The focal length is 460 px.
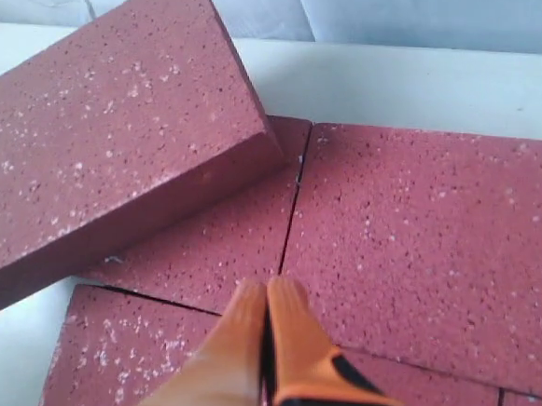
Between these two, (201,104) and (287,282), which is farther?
(201,104)

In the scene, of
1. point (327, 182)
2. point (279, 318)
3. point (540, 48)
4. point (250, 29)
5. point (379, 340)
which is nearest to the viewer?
point (279, 318)

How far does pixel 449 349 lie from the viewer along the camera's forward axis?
21.6 centimetres

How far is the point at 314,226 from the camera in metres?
0.249

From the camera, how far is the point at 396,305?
0.227 meters

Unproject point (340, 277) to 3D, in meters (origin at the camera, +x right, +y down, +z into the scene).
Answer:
(0.036, 0.039, 0.239)

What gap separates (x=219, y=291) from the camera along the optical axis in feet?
0.836

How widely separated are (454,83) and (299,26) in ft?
0.403

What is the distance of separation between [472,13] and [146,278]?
26.3 centimetres

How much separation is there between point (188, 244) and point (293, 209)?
0.212ft

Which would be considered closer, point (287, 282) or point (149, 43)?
point (287, 282)

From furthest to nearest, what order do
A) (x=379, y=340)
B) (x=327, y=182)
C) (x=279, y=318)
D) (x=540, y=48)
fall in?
(x=540, y=48) > (x=327, y=182) > (x=379, y=340) > (x=279, y=318)

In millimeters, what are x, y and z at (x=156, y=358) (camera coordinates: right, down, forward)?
(-63, 85, 257)

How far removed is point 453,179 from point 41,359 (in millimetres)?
270

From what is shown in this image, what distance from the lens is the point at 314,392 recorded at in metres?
0.070

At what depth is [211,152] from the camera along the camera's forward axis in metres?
0.224

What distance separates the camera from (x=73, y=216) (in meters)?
0.238

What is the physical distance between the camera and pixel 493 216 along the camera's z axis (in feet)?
0.739

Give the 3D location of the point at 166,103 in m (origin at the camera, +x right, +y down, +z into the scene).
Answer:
(-0.055, -0.052, 0.240)

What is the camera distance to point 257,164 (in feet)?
0.811

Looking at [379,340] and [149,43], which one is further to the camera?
[149,43]

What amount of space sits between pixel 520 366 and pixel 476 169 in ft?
0.306

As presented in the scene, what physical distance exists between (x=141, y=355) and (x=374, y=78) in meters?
0.229
